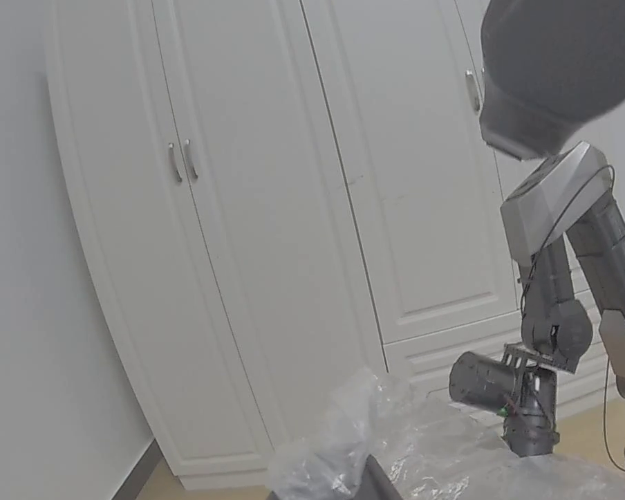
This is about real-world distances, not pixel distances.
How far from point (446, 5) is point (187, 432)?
1.47 m

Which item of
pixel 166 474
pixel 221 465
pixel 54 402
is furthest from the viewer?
pixel 166 474

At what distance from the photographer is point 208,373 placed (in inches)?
39.37

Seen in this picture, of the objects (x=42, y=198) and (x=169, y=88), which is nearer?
(x=169, y=88)

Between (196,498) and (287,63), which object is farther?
(196,498)

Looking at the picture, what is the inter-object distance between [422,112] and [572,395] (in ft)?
3.29

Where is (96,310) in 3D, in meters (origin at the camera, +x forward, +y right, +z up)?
(1.218, -0.811, -0.221)

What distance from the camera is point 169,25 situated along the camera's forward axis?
868 mm

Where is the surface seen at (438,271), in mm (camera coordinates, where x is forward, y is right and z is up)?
(916, 334, -56)

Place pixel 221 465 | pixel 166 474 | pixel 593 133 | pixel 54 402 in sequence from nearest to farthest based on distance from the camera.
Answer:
pixel 593 133
pixel 54 402
pixel 221 465
pixel 166 474

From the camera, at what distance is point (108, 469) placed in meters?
1.02

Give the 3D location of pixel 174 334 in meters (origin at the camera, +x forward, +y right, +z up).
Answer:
(0.991, -0.402, -0.242)

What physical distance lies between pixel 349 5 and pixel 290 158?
1.442 feet

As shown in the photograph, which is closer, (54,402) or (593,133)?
(593,133)

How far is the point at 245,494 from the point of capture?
1.04 metres

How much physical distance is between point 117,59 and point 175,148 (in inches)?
13.24

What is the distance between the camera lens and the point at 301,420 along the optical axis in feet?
3.26

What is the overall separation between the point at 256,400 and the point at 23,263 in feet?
2.73

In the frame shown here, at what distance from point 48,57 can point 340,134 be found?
0.95m

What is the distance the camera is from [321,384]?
974 mm

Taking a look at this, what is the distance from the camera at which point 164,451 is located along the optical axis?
106.0cm

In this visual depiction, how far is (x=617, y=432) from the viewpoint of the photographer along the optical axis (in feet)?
2.65

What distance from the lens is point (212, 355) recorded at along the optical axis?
990 millimetres
